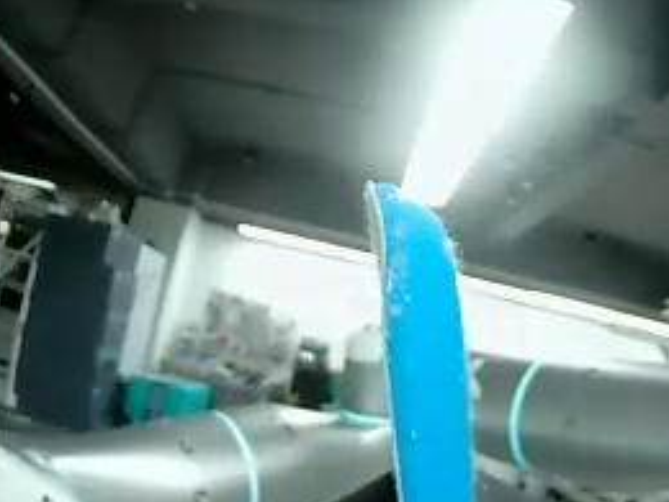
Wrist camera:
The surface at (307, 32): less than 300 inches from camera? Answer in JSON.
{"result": true}

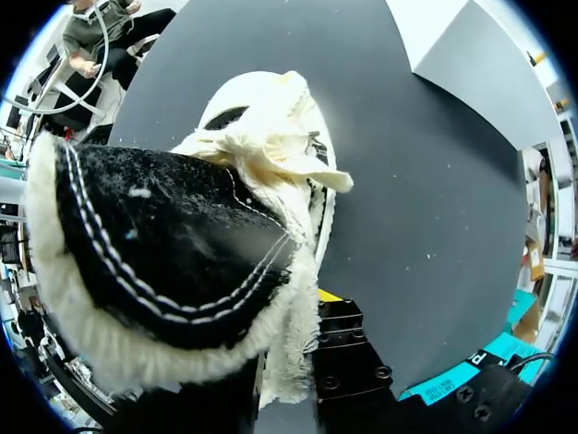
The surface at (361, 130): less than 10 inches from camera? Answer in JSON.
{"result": true}

